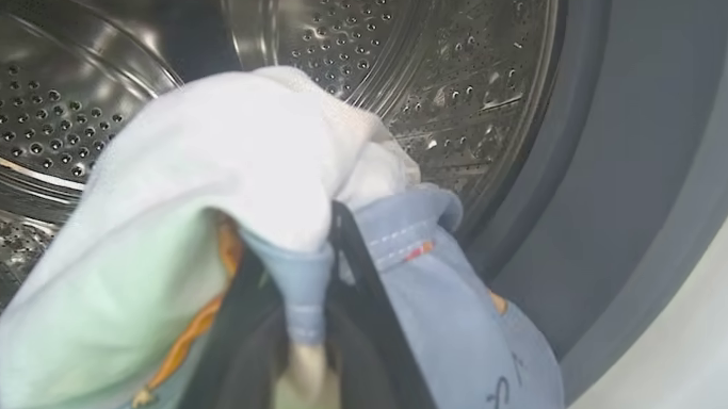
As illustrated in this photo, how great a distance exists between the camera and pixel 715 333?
21.6 centimetres

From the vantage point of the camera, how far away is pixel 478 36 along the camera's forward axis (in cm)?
42.1

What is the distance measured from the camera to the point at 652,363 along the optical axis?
0.21 m

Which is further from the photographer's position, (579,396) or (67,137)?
(67,137)

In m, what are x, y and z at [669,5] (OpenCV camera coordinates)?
(0.082, -0.053, 0.139)

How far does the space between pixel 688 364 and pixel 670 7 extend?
0.15m

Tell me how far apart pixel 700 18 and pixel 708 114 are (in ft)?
0.09

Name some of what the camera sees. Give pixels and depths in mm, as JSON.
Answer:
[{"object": "grey-blue gasket", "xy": [652, 71], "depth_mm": 154}]

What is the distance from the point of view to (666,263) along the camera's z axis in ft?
0.56

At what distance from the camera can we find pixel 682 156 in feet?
0.51

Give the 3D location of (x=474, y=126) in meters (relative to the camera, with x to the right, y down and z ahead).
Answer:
(0.085, -0.060, 0.407)

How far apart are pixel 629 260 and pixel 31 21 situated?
1.417ft

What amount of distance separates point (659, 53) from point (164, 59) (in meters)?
0.39

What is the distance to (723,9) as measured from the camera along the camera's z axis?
12.7 cm

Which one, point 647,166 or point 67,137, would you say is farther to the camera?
point 67,137

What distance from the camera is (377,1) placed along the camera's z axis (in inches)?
18.28

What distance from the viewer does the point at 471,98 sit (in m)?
0.42

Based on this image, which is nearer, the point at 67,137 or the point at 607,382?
the point at 607,382
